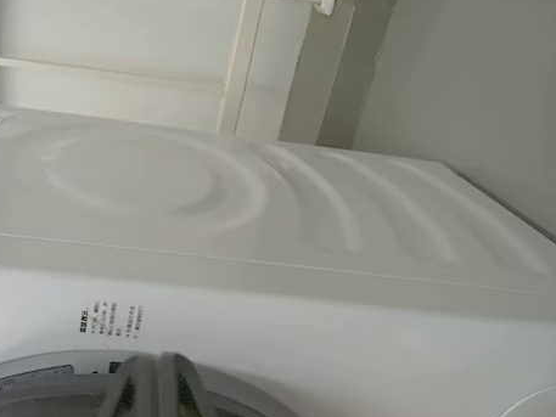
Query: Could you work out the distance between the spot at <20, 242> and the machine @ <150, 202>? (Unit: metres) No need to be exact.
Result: 0.18
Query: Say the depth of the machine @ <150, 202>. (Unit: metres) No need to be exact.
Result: 0.63
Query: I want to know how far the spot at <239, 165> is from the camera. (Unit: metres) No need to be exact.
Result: 0.82
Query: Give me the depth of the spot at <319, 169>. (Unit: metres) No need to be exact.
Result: 0.90
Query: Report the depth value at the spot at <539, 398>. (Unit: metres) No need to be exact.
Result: 0.57
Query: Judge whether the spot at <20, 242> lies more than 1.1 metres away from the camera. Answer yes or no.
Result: No
